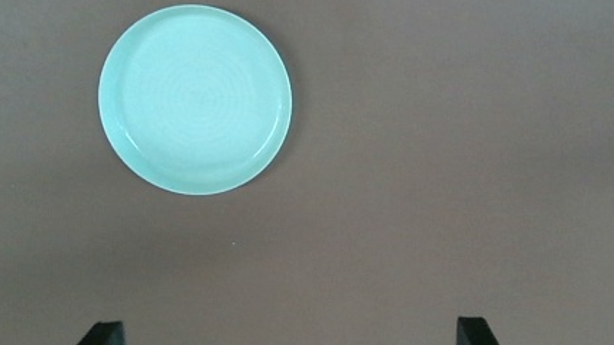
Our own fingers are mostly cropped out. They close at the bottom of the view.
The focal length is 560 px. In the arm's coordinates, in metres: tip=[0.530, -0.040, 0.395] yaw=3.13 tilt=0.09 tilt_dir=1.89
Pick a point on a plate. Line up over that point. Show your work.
Plate: at (195, 97)
Spot straight below the gripper: (307, 112)
Error right in the picture ≈ -0.110 m
Error up in the picture ≈ 0.018 m
Picture right, in the arm's axes = (cos(yaw), sin(yaw)) = (cos(3.13), sin(3.13)) = (-1.000, 0.012)
Picture up, in the arm's axes = (-sin(yaw), cos(yaw)) = (-0.012, -1.000)
Move = error right × picture right + error up × picture up = -0.110 × (-1.000, 0.012) + 0.018 × (-0.012, -1.000) = (0.110, -0.019) m
Target = tip + move = (0.530, -0.040) + (0.110, -0.019) = (0.640, -0.059) m
Length of the move = √(0.110² + (-0.019)²) = 0.112 m
Lined up before moving (within 0.02 m)? 0.112 ≥ 0.02, so no
